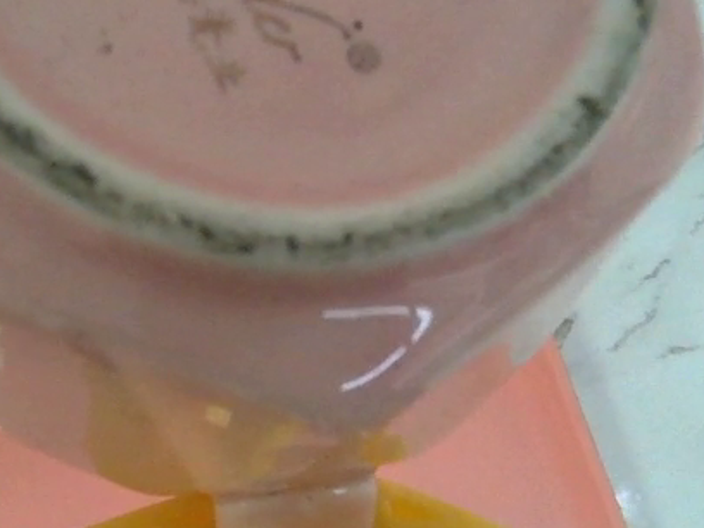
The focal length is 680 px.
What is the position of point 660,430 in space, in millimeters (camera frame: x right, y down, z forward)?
(78, 43, 176)

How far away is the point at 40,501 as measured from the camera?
13.7 cm

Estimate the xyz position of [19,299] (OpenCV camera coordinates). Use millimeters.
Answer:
(-23, 2, 44)

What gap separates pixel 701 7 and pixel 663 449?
11.6cm

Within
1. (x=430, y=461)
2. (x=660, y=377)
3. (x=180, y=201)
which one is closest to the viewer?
(x=180, y=201)

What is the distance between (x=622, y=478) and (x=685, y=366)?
0.034 metres

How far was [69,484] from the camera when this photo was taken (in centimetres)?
13.9

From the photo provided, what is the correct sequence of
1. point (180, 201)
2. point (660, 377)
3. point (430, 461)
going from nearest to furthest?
point (180, 201) < point (430, 461) < point (660, 377)

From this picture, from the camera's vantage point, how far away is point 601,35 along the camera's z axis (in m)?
0.058

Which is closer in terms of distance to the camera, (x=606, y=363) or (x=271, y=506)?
(x=271, y=506)

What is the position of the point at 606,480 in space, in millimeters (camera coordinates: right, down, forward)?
(60, 51, 161)

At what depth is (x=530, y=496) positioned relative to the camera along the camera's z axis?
163mm

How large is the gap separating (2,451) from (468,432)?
10.6cm

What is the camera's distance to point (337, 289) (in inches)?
1.91

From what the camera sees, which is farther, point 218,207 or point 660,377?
point 660,377

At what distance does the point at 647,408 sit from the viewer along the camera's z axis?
0.176m

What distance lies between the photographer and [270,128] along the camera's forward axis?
49 millimetres

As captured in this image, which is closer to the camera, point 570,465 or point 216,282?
point 216,282

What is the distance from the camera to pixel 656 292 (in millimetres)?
181

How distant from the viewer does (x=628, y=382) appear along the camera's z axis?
176mm

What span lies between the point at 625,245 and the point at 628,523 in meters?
0.070
